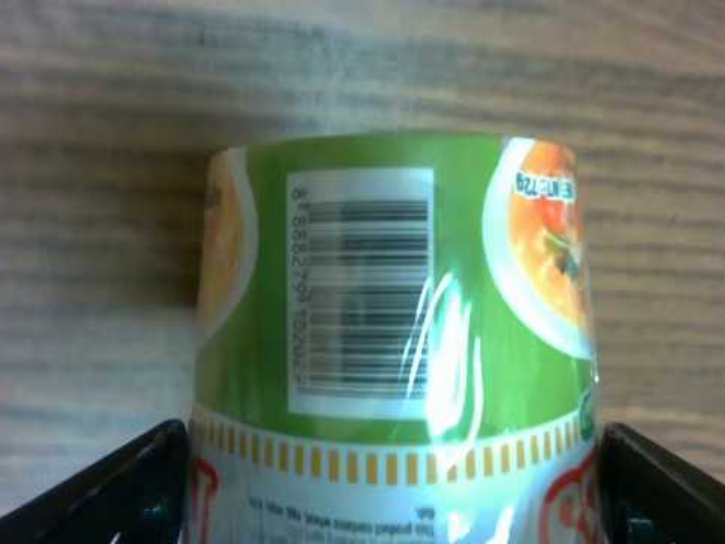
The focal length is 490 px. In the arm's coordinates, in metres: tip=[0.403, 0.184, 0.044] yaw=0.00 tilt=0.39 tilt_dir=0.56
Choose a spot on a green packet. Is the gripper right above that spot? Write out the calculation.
Green packet: at (399, 378)
Where the gripper would land: (337, 355)
Offset right in the picture: about -0.008 m (measured parallel to the ground, though from here the point appears right of the landing spot)
Offset up in the picture: about 0.028 m (measured parallel to the ground, though from here the point appears below the landing spot)
Picture right, in the arm's axes = (cos(yaw), sin(yaw)) = (cos(0.00), sin(0.00)) = (1.000, 0.000)
Picture up, in the arm's axes = (-sin(yaw), cos(yaw)) = (0.000, 1.000)
Move = offset right * picture right + offset up * picture up = -0.008 * (1.000, 0.000) + 0.028 * (0.000, 1.000) = (-0.008, 0.028) m
Goal = tip + move = (0.403, 0.184) + (-0.008, 0.028) = (0.395, 0.212) m
Length of the move = sqrt((-0.008)^2 + 0.028^2) = 0.029 m
Lined up (within 0.02 m)? 0.029 >= 0.02, so no
